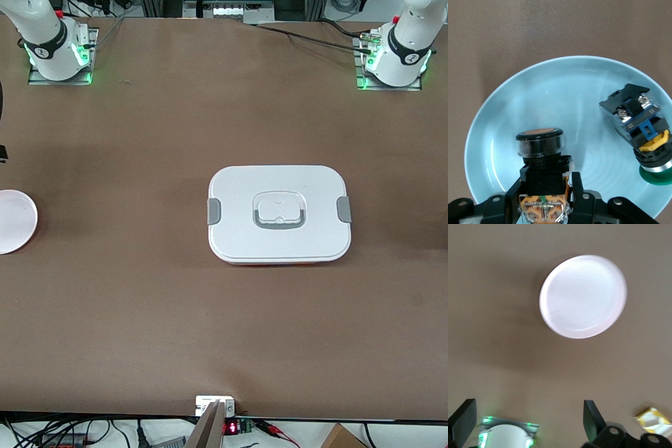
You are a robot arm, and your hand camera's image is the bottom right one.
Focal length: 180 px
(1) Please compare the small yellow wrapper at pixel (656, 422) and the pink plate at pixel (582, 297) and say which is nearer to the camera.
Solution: The closer one is the pink plate.
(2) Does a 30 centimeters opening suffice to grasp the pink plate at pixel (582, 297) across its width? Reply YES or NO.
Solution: YES
